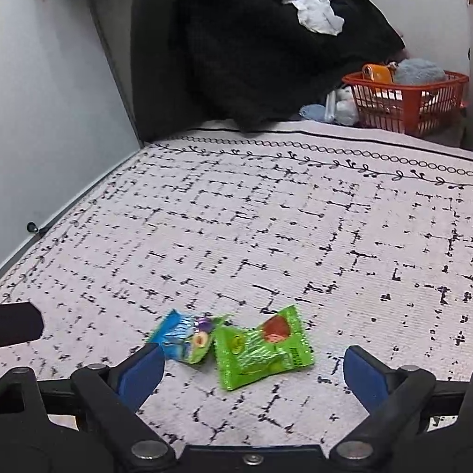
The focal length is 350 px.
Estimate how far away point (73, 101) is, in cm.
119.9
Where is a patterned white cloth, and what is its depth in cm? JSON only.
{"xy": [442, 259], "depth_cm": 25.9}
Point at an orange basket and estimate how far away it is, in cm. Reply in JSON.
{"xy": [405, 109], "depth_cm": 39.2}
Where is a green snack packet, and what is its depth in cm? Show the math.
Pixel: (249, 354)
Opposite edges: (216, 360), (304, 333)
Size in pixels = sqrt((304 - 216)**2 + (360 - 333)**2) = 92 px
Physical size ~ 6.3 cm
Distance = focal length * physical size / size in pixels = 350 * 6.3 / 92 = 24.0 cm
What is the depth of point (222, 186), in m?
0.401
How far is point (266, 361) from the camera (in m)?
0.223
